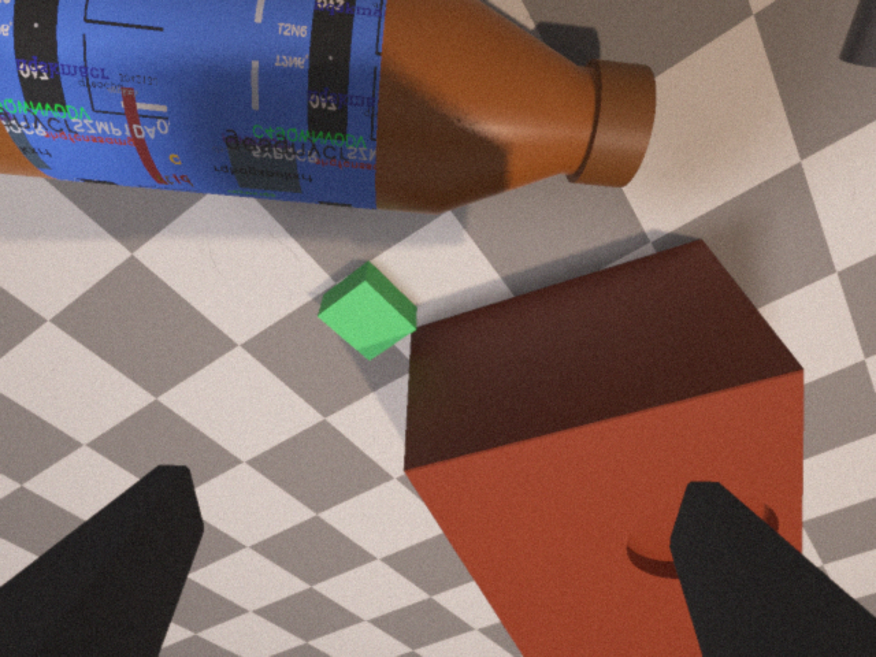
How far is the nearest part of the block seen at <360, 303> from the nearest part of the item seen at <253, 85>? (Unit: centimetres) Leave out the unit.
4
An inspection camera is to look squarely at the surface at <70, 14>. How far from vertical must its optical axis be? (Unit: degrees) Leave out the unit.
36
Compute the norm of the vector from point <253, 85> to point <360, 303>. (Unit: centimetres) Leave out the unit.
9
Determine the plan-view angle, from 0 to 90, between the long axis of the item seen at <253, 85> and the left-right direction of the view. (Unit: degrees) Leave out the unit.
6
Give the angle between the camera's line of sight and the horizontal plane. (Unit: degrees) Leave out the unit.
53
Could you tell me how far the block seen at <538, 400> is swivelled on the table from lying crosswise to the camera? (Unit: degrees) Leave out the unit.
69
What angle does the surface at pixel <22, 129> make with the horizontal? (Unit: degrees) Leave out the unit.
15
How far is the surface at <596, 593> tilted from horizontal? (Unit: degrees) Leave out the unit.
0
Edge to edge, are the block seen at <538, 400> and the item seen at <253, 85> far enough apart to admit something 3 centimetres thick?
yes
